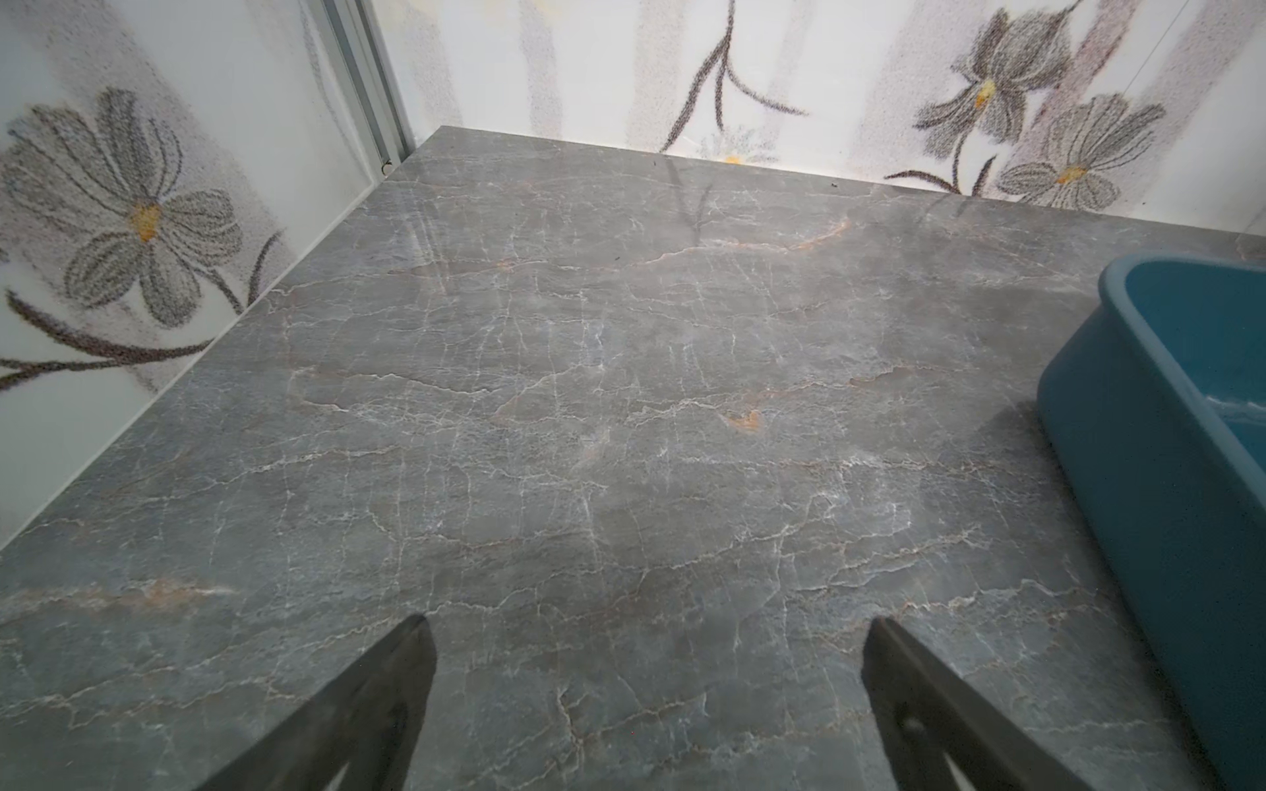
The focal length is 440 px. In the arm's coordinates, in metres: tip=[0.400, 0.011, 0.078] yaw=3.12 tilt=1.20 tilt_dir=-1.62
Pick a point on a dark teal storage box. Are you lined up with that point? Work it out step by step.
Dark teal storage box: at (1154, 385)
Spot straight below the gripper: (631, 700)
Error right in the image ≈ 0.198 m
Error up in the image ≈ 0.089 m
Image right, in the arm's axes = (cos(yaw), sin(yaw)) = (cos(3.12), sin(3.12)) = (-1.000, 0.022)
Image up, in the arm's axes = (-sin(yaw), cos(yaw)) = (-0.022, -1.000)
Move = error right × image right + error up × image up = 0.198 × (-1.000, 0.022) + 0.089 × (-0.022, -1.000) = (-0.200, -0.085) m
Target = tip + move = (0.400, 0.011) + (-0.200, -0.085) = (0.200, -0.074) m
Distance to move = √((-0.200)² + (-0.085)²) = 0.217 m
Lined up (within 0.02 m)? 0.217 ≥ 0.02, so no
